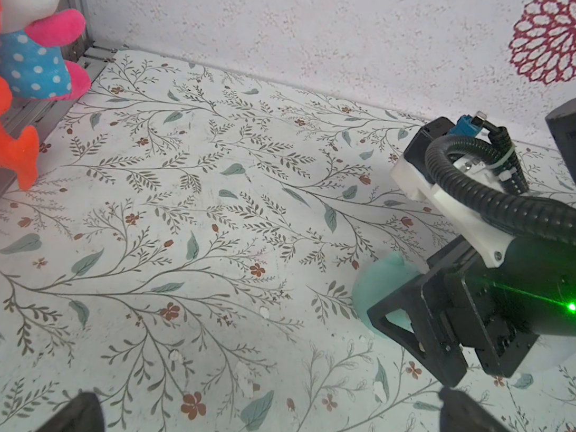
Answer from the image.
What's the distance to point (x=322, y=346) from the camera position?
Options: 0.32 m | 0.68 m
0.32 m
What is the true 3D distance from point (x=426, y=255) to point (x=266, y=323)?
Options: 0.10 m | 0.20 m | 0.39 m
0.20 m
Point (x=426, y=255) is how far from the camera?
Options: 0.19 m | 0.08 m | 0.41 m
0.41 m
What's the range from the camera to point (x=114, y=269)?
Options: 0.23 m | 0.32 m | 0.46 m | 0.66 m
0.32 m
What's the distance from my viewpoint to point (x=266, y=323)?
Options: 0.32 m | 0.08 m | 0.04 m | 0.16 m
0.32 m
Say whether point (x=275, y=26) is located less than 0.3 m from the camera that shot this.
Options: No | Yes
No
How much distance separates the camera from point (x=371, y=357)?
Options: 0.32 m | 0.66 m
0.32 m
